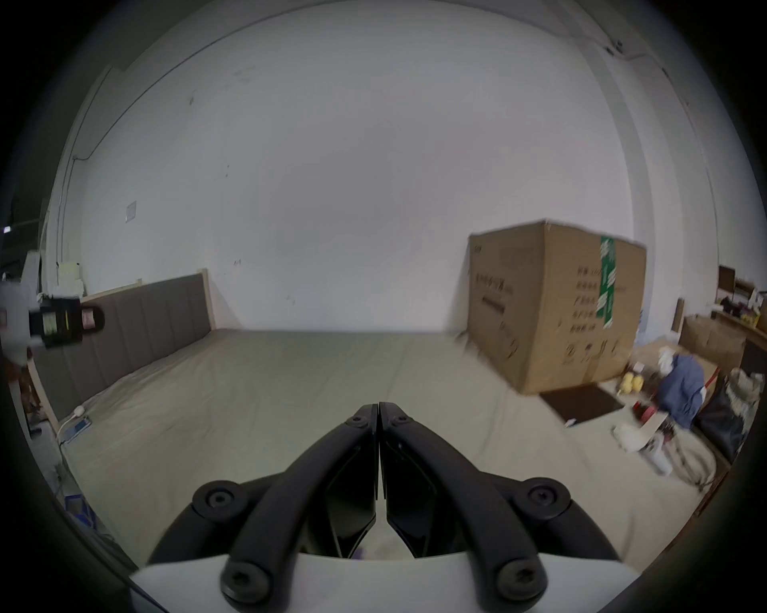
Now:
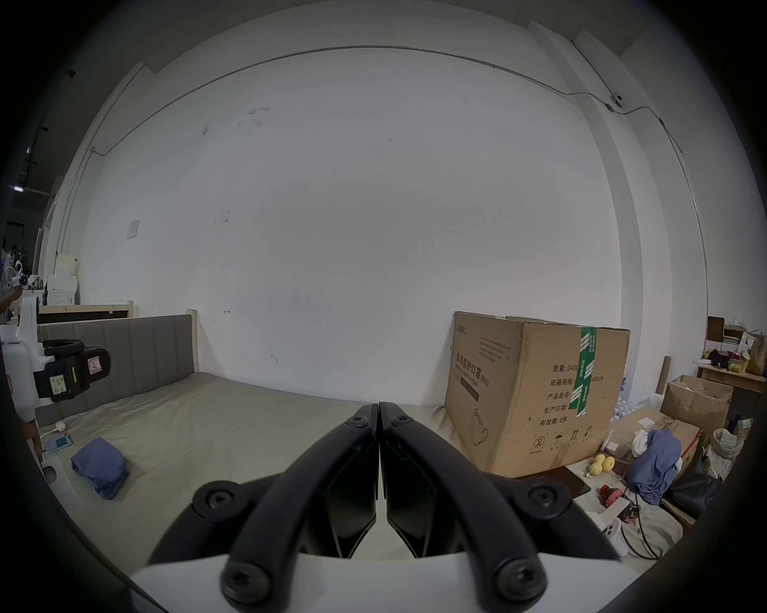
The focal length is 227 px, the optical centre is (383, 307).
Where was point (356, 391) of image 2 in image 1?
[377, 322]
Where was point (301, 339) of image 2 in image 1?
[317, 276]
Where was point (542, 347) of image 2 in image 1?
[565, 247]
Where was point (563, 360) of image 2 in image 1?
[586, 263]
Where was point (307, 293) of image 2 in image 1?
[318, 228]
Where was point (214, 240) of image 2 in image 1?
[216, 196]
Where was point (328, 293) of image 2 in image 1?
[339, 225]
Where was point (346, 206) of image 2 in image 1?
[349, 139]
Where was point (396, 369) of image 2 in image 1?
[415, 296]
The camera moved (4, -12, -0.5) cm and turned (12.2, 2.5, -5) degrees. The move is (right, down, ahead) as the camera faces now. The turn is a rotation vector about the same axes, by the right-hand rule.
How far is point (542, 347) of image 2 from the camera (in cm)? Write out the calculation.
In image 1: (565, 247)
Lens distortion: too large to triangulate
Depth ~ 49.5 cm
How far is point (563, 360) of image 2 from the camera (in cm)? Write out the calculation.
In image 1: (586, 263)
Lens distortion: too large to triangulate
Depth ~ 49.2 cm
